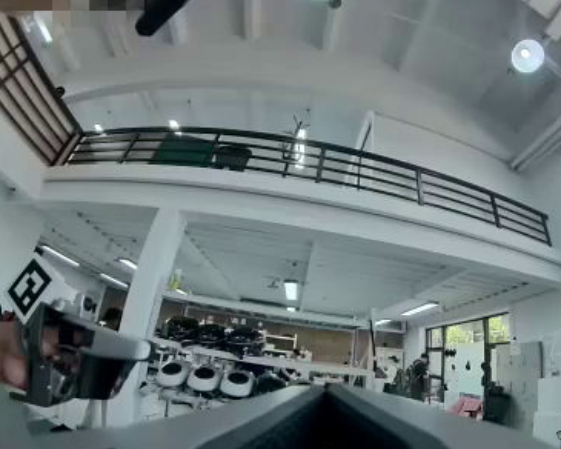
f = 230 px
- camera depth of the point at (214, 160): 2.95 m
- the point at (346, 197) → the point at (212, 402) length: 2.12 m
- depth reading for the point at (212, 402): 1.50 m
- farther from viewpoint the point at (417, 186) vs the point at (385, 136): The point at (385, 136)
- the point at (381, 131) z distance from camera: 3.13 m
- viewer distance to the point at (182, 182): 2.41 m
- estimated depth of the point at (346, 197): 2.12 m
